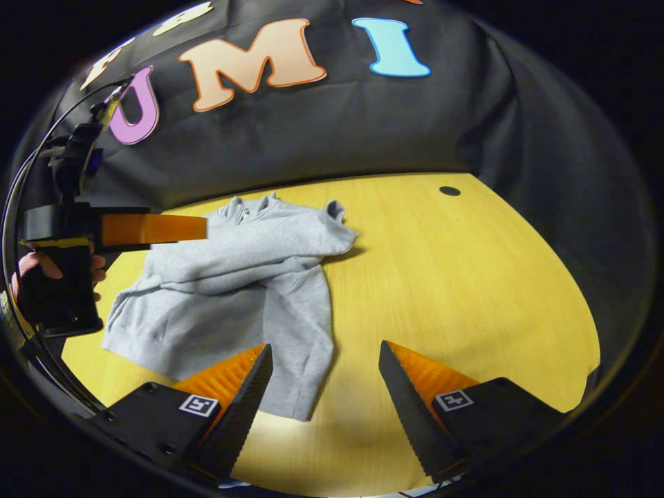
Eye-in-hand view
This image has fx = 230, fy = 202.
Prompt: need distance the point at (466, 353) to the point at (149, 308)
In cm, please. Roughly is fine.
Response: about 48 centimetres

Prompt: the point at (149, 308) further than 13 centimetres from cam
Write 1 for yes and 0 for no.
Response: 1

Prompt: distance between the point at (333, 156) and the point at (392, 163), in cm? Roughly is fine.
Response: about 17 centimetres

